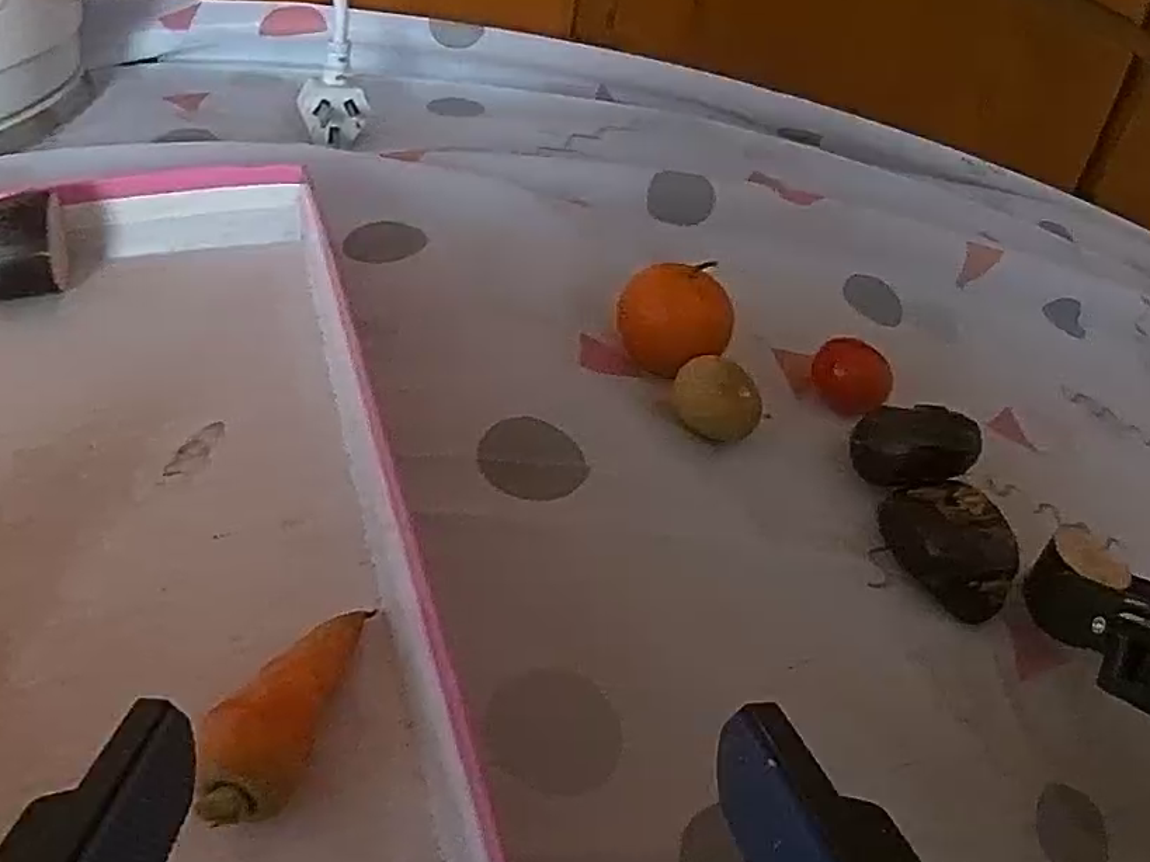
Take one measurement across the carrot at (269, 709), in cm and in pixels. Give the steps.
Physical size ≈ 1.8 cm
Opposite edges: (231, 693), (321, 732)
Size in the image = sqrt((321 - 231)^2 + (732 - 693)^2) = 98 px
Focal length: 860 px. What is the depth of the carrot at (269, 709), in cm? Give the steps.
Depth = focal length * physical size / size in the image = 860 * 1.8 / 98 = 15.8 cm
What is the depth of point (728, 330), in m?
0.264
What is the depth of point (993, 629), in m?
0.216
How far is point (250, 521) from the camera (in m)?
0.205
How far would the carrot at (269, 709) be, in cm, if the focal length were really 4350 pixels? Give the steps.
Depth = focal length * physical size / size in the image = 4350 * 1.8 / 98 = 79.9 cm
